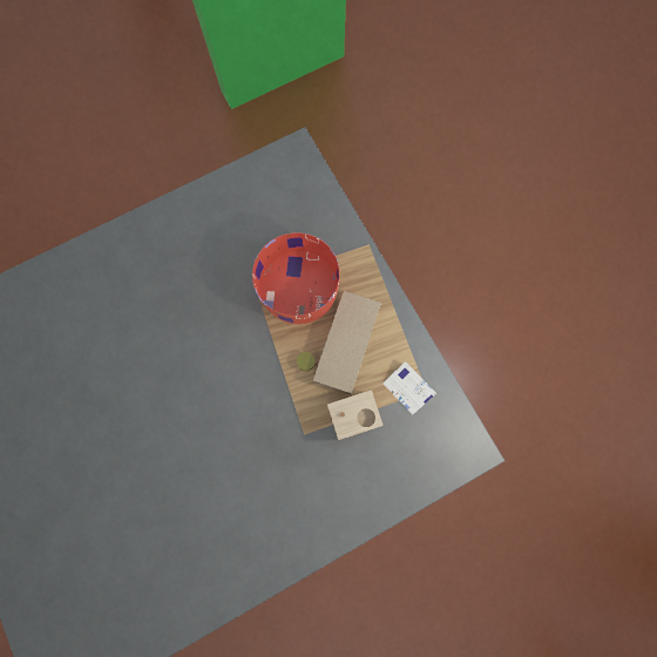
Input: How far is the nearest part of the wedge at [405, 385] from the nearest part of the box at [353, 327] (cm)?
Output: approx. 5.9 centimetres
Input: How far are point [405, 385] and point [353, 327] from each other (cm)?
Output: approx. 16.8 centimetres
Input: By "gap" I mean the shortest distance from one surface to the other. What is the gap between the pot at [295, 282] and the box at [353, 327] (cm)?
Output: approx. 1.2 centimetres
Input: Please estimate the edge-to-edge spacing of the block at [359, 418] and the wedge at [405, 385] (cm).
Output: approx. 3.7 centimetres
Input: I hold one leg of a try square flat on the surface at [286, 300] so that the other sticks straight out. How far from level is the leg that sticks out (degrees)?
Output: approx. 90 deg
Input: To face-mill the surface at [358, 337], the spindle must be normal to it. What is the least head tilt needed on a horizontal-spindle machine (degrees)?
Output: approx. 90 deg
